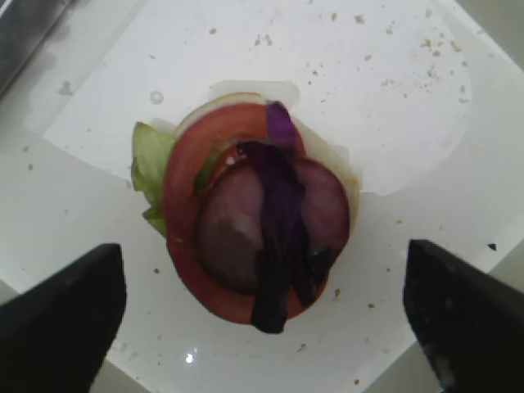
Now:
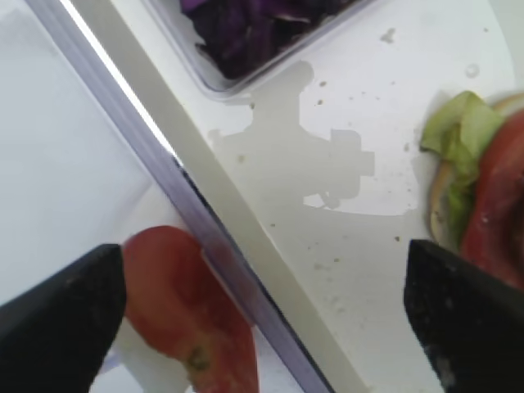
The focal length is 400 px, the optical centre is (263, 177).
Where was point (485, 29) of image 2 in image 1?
[152, 58]
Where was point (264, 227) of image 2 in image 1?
hidden
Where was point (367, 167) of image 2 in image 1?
[100, 211]
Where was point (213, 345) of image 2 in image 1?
out of view
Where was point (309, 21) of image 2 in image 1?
out of view
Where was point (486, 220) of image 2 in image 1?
[180, 240]
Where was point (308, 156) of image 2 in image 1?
[42, 217]
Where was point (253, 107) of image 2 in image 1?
out of view
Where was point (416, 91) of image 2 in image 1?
[114, 130]
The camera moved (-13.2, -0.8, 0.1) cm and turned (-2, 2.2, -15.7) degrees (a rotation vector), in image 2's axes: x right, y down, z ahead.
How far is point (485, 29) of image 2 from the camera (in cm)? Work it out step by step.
Same point in image 1: (152, 58)
Lens distortion: small
With the camera's turn undone = (152, 58) rotated by (2, -2.2, 15.7) degrees = (173, 13)
Parallax in x = 173 − 485 = -312 px
Pixels from centre = 173 − 263 = -90 px
Depth = (focal length × move right − pixels from centre × move ahead) ÷ parallax = (400 × (-13.2) − (-90) × 0.1) ÷ (-312) = (-5280 − (-9)) ÷ (-312) = -5271 ÷ (-312) = 16.9 cm
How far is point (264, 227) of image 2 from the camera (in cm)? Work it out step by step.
Same point in image 1: hidden, so can't triangulate
Depth ≈ 19.2 cm
